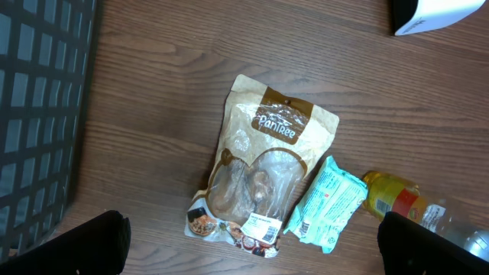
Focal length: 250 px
(1) Suppose someone exchanges the positions of the white barcode scanner and the teal packet near [335, 195]; where would the white barcode scanner sit relative to the teal packet near [335, 195] in the photo, right or left?
Solution: Left
(2) If a plate must go to the right of both the teal packet near [335, 195] and the white barcode scanner in the image, which one must it go beside, the white barcode scanner or the teal packet near [335, 195]?
Solution: The white barcode scanner
